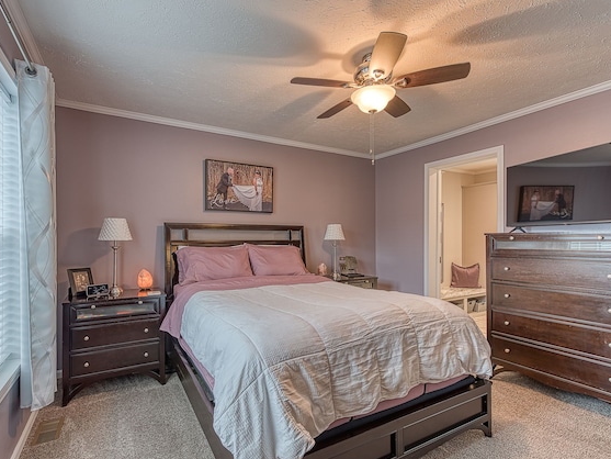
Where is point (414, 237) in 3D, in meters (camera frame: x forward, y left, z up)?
(4.56, -1.50, -0.12)

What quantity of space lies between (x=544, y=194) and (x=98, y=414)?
413 centimetres

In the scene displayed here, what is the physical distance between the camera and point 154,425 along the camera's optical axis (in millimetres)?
2215

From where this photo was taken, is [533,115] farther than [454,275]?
No

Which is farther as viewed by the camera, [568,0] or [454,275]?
[454,275]

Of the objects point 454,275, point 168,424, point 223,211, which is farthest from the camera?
point 454,275

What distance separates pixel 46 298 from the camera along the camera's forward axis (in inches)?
77.2

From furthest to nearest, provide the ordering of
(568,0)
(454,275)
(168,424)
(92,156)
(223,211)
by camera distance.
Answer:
(454,275) > (223,211) > (92,156) > (168,424) > (568,0)

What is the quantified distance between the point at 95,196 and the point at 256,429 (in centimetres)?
289

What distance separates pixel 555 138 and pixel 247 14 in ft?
9.82

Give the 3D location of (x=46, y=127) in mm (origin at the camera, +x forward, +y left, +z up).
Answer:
(2000, 1641, 641)

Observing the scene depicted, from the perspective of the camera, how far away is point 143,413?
238 cm

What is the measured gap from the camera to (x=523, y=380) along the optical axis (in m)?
3.04

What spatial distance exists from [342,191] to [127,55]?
10.5ft

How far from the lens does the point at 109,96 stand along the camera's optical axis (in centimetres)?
295

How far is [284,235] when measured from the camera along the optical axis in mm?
4276

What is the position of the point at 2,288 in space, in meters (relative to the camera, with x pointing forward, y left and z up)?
(1.86, 1.82, -0.35)

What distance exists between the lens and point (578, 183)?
2801mm

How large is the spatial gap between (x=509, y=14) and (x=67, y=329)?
3797 millimetres

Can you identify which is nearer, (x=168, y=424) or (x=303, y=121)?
(x=168, y=424)

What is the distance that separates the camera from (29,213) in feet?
6.29

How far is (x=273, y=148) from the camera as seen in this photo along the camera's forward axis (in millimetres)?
4248

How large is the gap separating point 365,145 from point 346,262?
1670 millimetres
